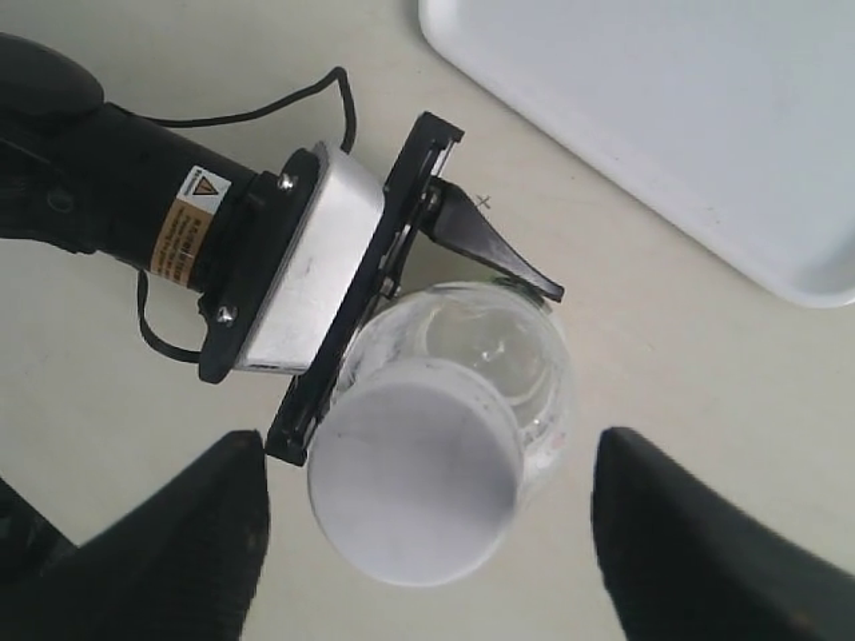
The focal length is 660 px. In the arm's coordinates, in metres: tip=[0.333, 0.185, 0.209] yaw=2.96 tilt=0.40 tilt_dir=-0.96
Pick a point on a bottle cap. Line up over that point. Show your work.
Bottle cap: at (413, 488)
Spot straight below the gripper: (434, 480)
Error right in the picture ≈ -0.003 m
Error up in the picture ≈ -0.001 m
Picture right, in the arm's axes = (cos(yaw), sin(yaw)) = (cos(2.96), sin(2.96)) = (-0.984, 0.181)
Picture up, in the arm's axes = (-sin(yaw), cos(yaw)) = (-0.181, -0.984)
Move = error right × picture right + error up × picture up = -0.003 × (-0.984, 0.181) + (-0.001) × (-0.181, -0.984) = (0.003, 0.000) m
Goal = tip + move = (0.333, 0.185) + (0.003, 0.000) = (0.336, 0.185) m
Length of the move = √(0.003² + 0.000²) = 0.003 m
Lined up to begin with (within 0.02 m)? 0.003 < 0.02, so yes
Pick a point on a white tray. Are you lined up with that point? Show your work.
White tray: at (696, 134)
Spot straight below the gripper: (434, 480)
Error right in the picture ≈ 0.065 m
Error up in the picture ≈ 0.098 m
Picture right, in the arm's axes = (cos(yaw), sin(yaw)) = (cos(2.96), sin(2.96)) = (-0.984, 0.181)
Picture up, in the arm's axes = (-sin(yaw), cos(yaw)) = (-0.181, -0.984)
Move = error right × picture right + error up × picture up = 0.065 × (-0.984, 0.181) + 0.098 × (-0.181, -0.984) = (-0.082, -0.085) m
Goal = tip + move = (0.333, 0.185) + (-0.082, -0.085) = (0.251, 0.100) m
Length of the move = √((-0.082)² + (-0.085)²) = 0.118 m
Lined up (within 0.02 m)? 0.118 ≥ 0.02, so no
